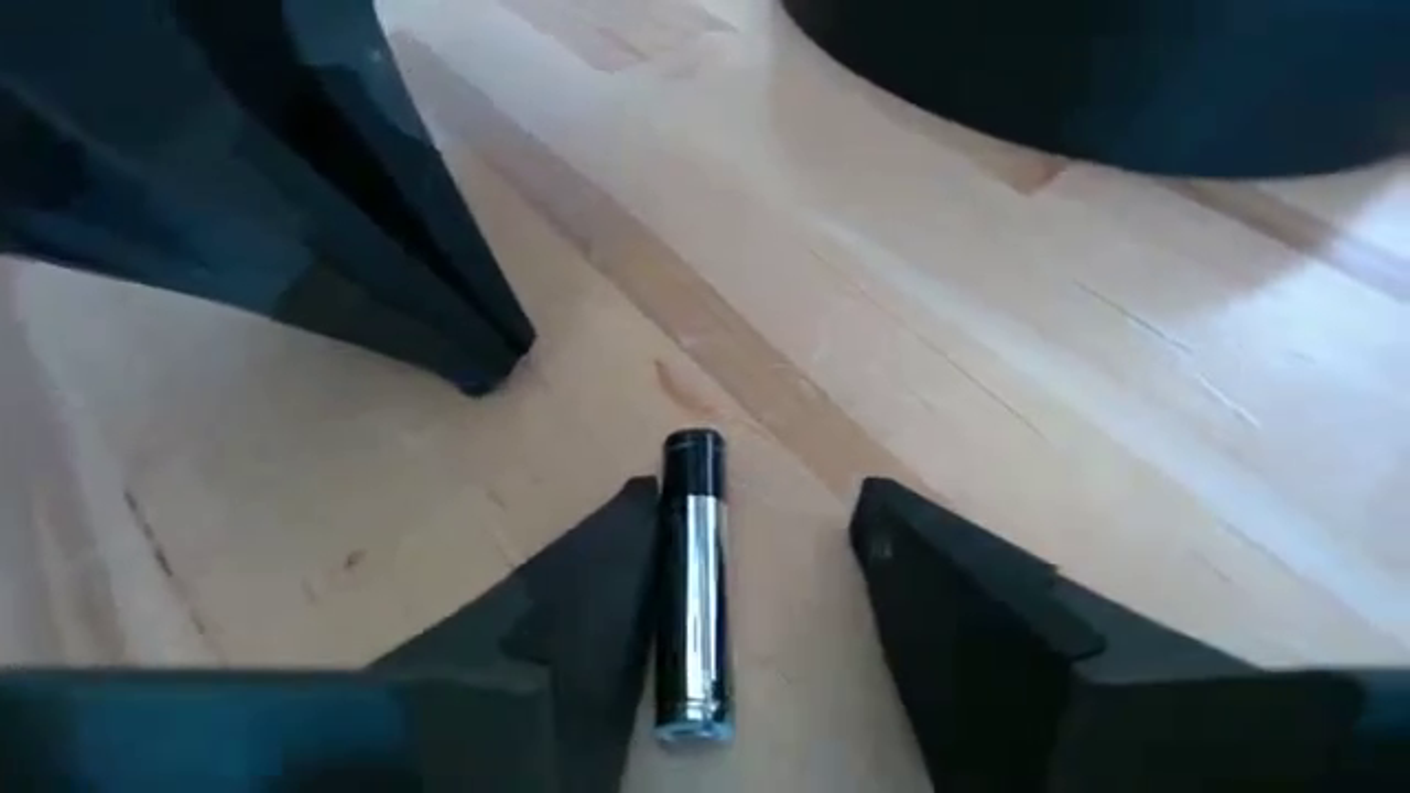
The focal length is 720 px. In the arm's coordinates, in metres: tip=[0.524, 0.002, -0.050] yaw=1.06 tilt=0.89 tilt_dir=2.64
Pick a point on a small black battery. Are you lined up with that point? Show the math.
Small black battery: pixel (688, 578)
Where the gripper would land if it went straight down: (772, 521)
Error right in the image ≈ -0.012 m
Error up in the image ≈ -0.010 m
Image right, in the arm's axes = (cos(yaw), sin(yaw)) = (cos(1.06), sin(1.06)) = (0.489, 0.872)
Image up, in the arm's axes = (-sin(yaw), cos(yaw)) = (-0.872, 0.489)
Move = error right * image right + error up * image up = -0.012 * (0.489, 0.872) + (-0.010) * (-0.872, 0.489) = (0.003, -0.015) m
Goal = tip + move = (0.524, 0.002) + (0.003, -0.015) = (0.527, -0.013) m
Length of the move = sqrt(0.003^2 + (-0.015)^2) = 0.015 m
Lined up (within 0.02 m)? 0.015 < 0.02, so yes
